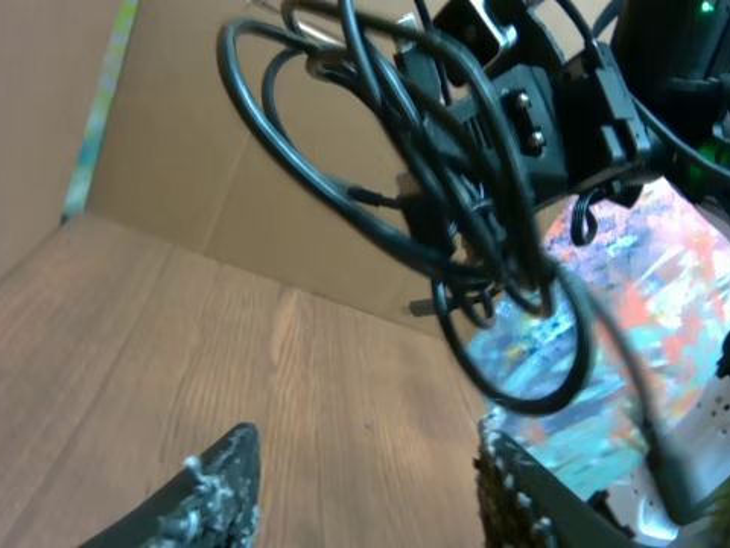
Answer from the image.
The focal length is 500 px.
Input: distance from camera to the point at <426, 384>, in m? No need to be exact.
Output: It's roughly 0.91 m from the lens.
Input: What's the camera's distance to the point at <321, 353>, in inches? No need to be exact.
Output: About 33 in.
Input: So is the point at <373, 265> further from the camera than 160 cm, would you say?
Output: nope
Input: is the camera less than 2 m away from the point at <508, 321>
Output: yep
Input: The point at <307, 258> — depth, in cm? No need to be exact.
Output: Depth: 96 cm.
